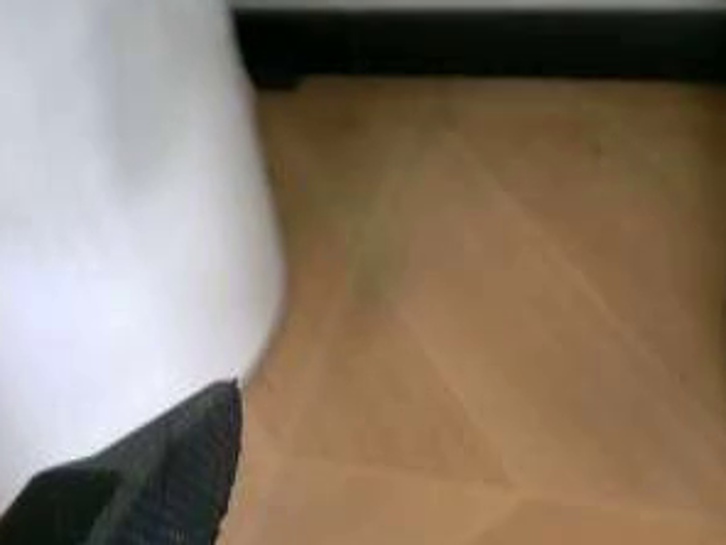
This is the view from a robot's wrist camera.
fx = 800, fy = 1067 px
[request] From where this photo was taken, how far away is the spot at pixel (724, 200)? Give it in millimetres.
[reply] 695 millimetres
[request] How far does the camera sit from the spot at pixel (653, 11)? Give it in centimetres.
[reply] 80.9 centimetres
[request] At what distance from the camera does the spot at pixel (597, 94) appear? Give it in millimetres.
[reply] 841 millimetres
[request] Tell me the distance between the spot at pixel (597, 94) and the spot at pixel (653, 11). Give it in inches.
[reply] 3.3 inches
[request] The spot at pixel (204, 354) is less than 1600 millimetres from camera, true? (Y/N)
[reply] Y
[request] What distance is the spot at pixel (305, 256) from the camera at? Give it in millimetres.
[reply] 780 millimetres
